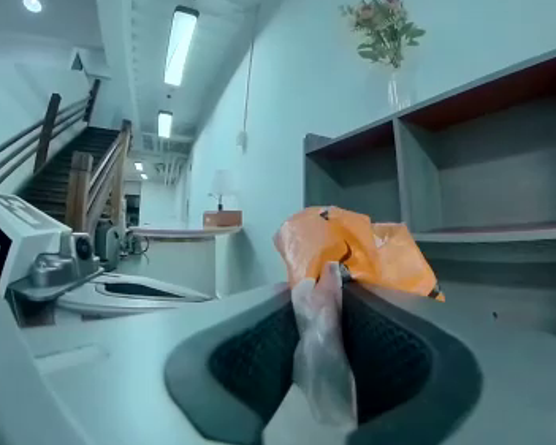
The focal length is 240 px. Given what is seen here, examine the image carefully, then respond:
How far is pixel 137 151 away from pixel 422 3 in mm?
4979

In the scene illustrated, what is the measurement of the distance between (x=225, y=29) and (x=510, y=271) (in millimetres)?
2697

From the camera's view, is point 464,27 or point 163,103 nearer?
point 464,27

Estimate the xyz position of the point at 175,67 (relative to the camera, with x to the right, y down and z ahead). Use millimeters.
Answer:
(-1084, -1449, 2026)

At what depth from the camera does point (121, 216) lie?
12.393 feet

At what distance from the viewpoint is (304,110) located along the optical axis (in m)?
0.894

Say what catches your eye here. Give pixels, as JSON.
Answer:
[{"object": "orange pack", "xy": [347, 254]}]

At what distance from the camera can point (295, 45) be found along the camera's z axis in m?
0.974

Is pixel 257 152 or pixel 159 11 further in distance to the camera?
pixel 159 11

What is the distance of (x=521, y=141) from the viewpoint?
9.91 inches

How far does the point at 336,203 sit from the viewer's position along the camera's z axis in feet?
2.206

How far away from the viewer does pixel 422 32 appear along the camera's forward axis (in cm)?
35.0

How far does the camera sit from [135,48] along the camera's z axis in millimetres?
2137

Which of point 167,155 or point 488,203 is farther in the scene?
point 167,155

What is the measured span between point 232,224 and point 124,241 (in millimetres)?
3511

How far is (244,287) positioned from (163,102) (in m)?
3.301

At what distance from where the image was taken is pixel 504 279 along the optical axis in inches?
11.75

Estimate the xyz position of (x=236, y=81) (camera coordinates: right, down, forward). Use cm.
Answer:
(-40.5, -119.8, 187.8)
